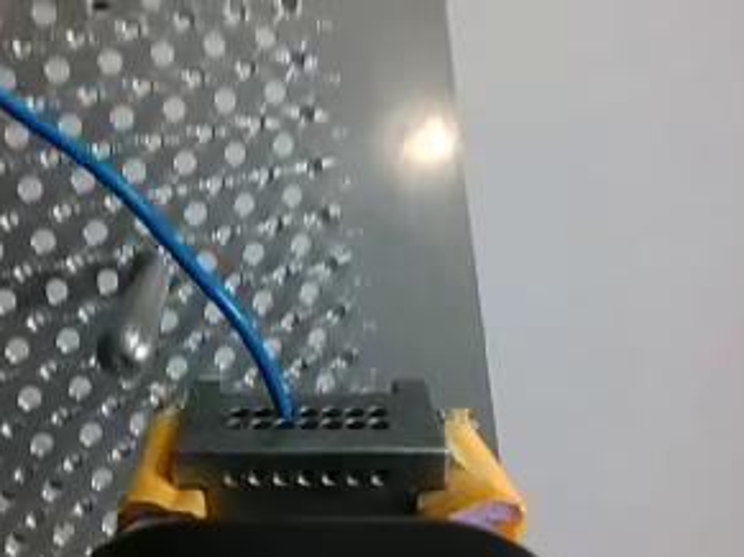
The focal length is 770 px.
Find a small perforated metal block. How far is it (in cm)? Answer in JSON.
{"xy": [341, 461], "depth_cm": 11.3}
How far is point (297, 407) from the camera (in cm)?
12.4
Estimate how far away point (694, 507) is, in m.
0.378
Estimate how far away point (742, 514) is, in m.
0.385
